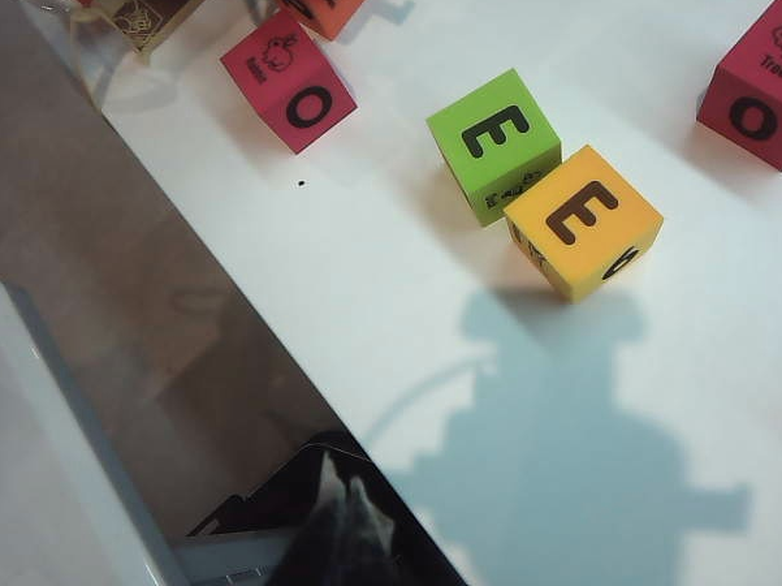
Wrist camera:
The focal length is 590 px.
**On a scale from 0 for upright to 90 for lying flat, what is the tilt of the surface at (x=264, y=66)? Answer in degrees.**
about 89°

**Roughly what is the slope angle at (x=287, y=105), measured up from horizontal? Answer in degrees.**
about 86°

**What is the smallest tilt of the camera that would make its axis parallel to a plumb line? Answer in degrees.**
about 21°

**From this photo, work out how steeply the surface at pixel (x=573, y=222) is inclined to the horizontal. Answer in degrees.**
about 1°

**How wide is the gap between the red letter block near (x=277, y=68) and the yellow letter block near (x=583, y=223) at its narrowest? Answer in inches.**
about 5.3 inches

